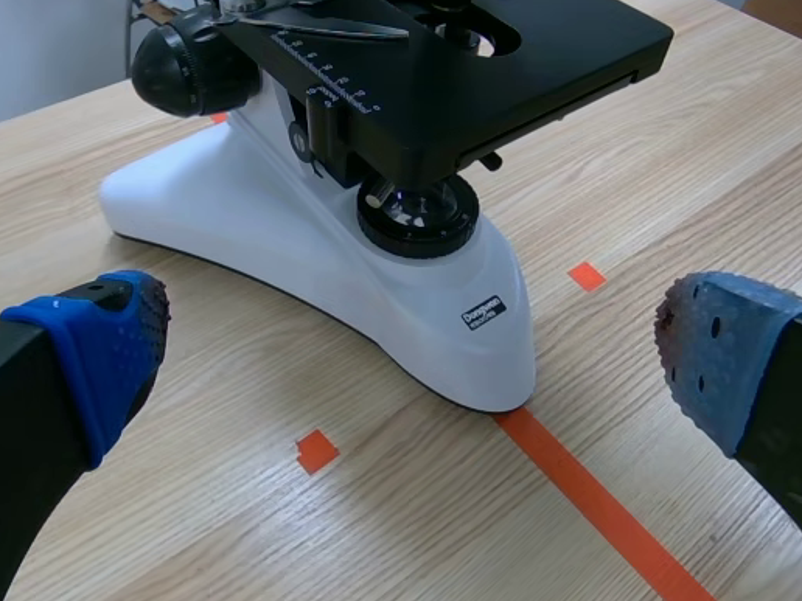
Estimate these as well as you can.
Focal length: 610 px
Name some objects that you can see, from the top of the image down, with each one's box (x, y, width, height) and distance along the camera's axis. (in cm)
- orange tape square: [567, 262, 39, 30], 40.8 cm
- orange tape strip: [297, 430, 42, 45], 32.8 cm

